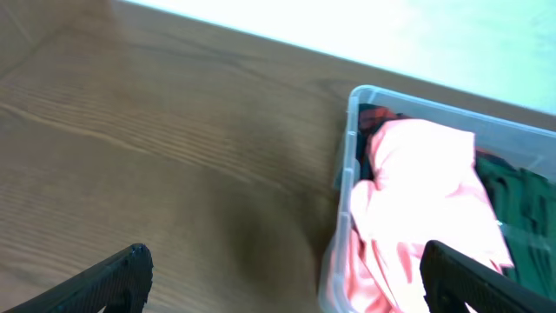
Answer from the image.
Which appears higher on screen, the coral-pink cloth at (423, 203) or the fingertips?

the coral-pink cloth at (423, 203)

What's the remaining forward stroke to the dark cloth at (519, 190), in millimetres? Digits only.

176

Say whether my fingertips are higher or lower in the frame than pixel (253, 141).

lower

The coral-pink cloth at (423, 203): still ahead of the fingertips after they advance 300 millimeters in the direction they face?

no

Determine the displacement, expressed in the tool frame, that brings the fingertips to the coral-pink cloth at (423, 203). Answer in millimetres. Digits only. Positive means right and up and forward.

(+145, -95, +163)

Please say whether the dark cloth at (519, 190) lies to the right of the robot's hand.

yes

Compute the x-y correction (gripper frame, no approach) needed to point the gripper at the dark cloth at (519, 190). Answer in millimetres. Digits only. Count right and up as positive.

(+251, -88)

